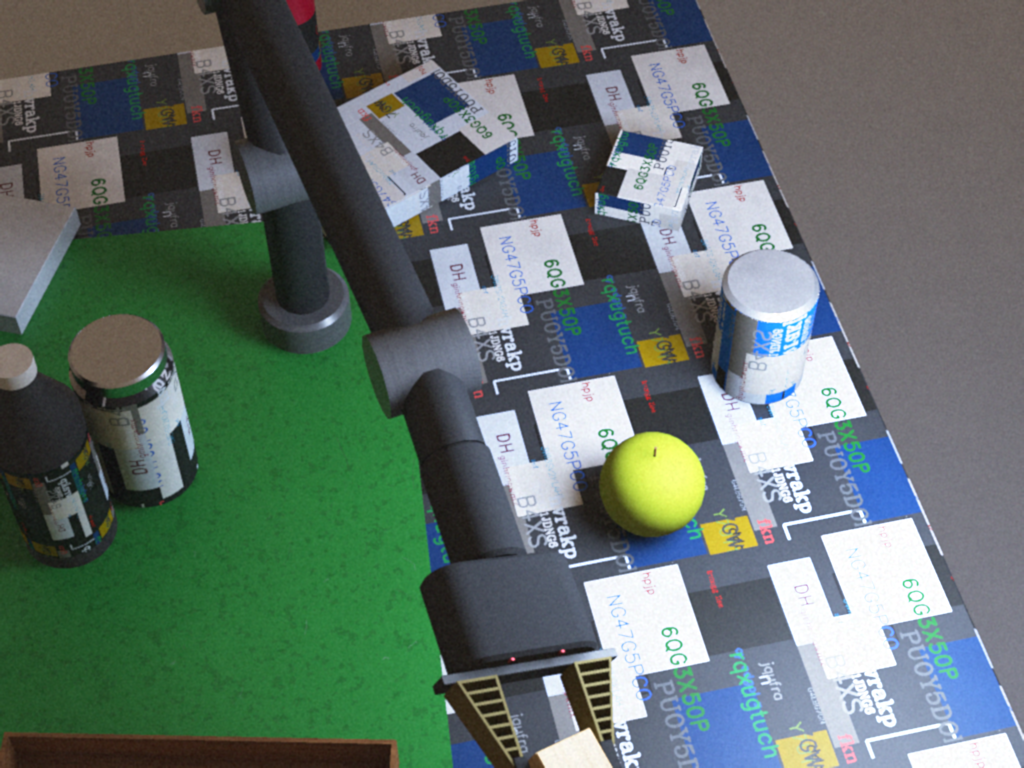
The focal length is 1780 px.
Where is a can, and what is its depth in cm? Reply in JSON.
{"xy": [764, 326], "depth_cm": 134.0}
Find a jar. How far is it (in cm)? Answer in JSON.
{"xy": [133, 409], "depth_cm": 125.9}
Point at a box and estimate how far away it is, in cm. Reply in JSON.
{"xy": [648, 180], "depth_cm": 153.8}
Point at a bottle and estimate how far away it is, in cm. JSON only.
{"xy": [50, 466], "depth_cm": 122.9}
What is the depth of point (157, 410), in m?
1.275
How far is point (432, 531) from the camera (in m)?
1.347
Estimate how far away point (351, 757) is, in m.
1.215
